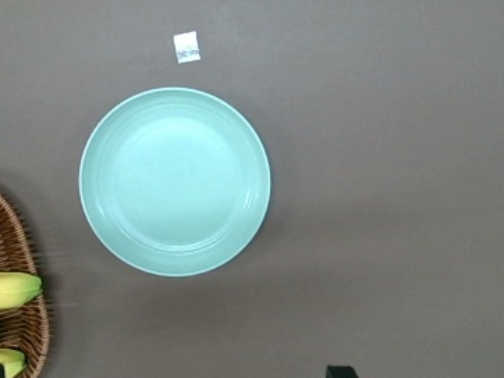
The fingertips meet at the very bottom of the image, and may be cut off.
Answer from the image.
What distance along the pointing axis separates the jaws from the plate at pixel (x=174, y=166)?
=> 41.6 centimeters
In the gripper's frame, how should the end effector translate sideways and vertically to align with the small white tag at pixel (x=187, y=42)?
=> left by 0.6 centimeters / up by 16.3 centimeters
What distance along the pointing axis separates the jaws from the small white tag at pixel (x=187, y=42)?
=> 41.7 centimeters
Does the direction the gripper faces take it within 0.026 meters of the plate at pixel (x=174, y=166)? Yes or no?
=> no
